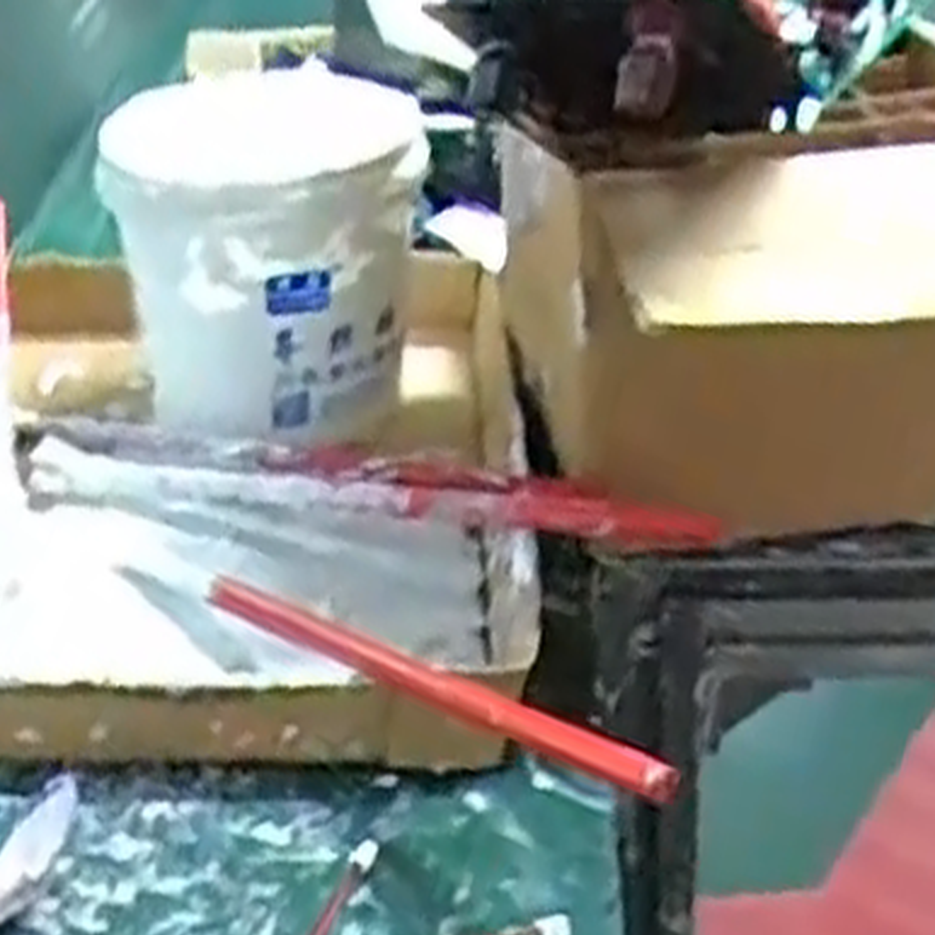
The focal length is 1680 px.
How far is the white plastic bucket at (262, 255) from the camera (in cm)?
67.2
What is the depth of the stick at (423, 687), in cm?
47.5
